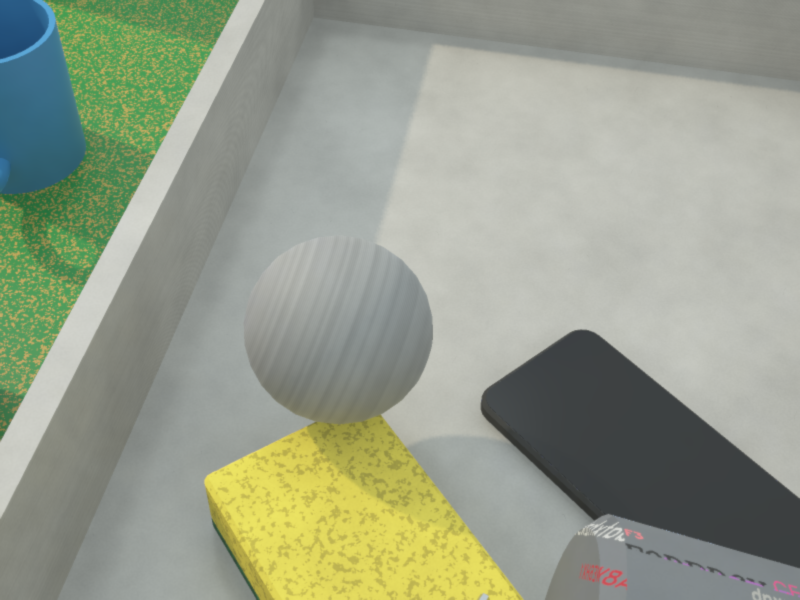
How far off is the ball @ (338, 329) from whoever took this picture?
Around 363 millimeters
Pixel (399, 427) — depth?
Around 452 millimeters
depth from camera for pixel (629, 386)
Around 461 millimeters
Please tell me the depth of pixel (164, 563) as seen from the camera.
Around 404 millimeters
